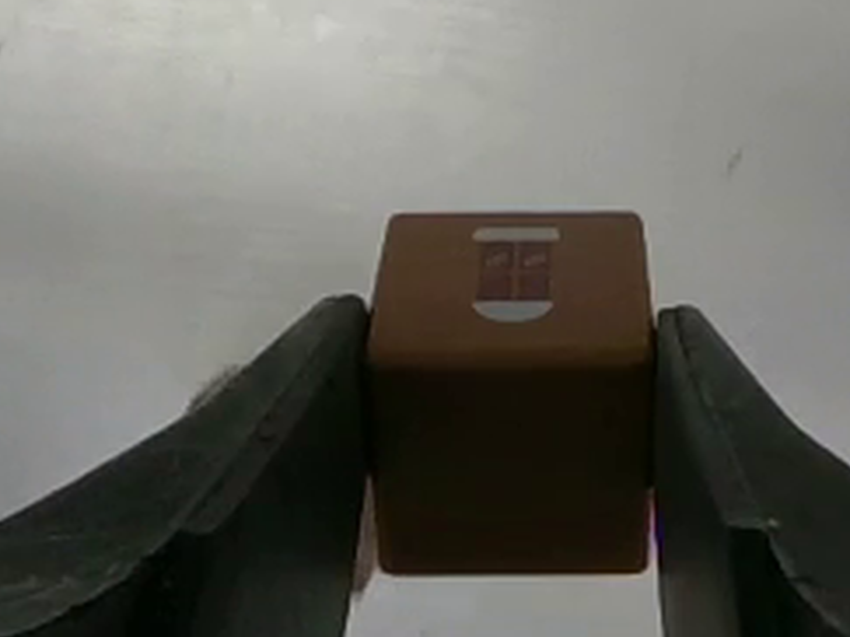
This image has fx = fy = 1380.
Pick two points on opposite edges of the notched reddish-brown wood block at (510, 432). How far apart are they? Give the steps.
Physical size ≈ 4.0 cm
Edge pixels: (510, 215), (510, 572)
Size in pixels = 572 - 215 = 357 px
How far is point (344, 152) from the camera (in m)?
0.374
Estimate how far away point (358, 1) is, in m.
0.369
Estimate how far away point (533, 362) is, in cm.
13.5
